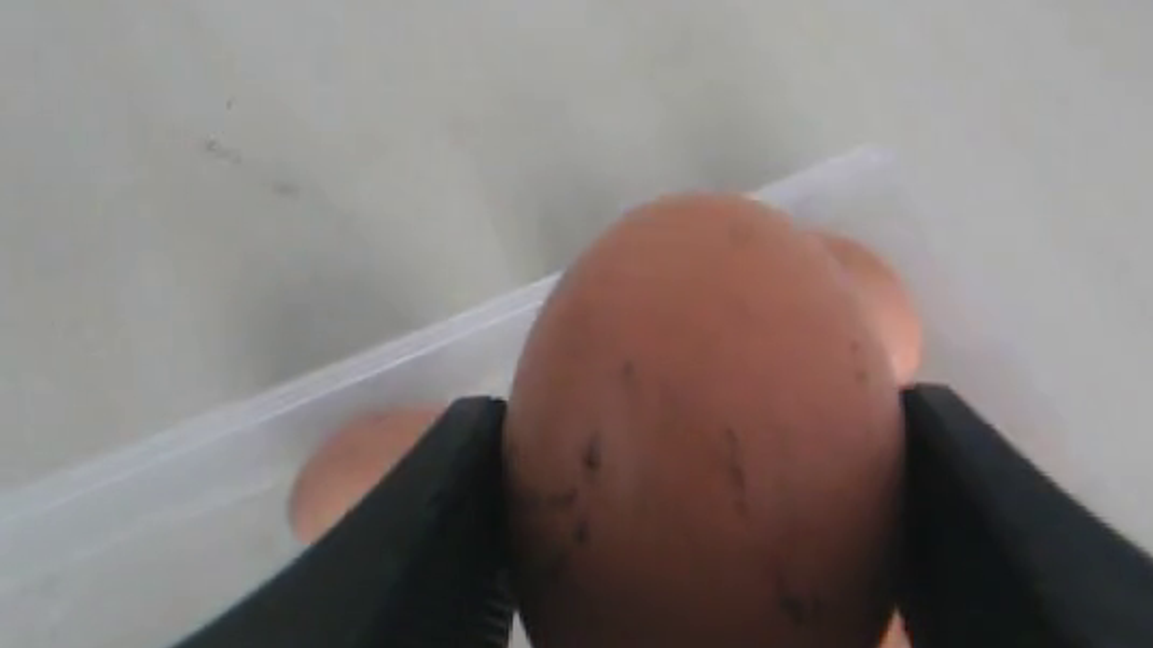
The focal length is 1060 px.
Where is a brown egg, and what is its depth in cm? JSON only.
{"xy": [701, 438], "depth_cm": 8.7}
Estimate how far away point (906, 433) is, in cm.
10.6
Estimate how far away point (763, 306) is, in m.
0.094
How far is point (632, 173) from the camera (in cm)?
36.0
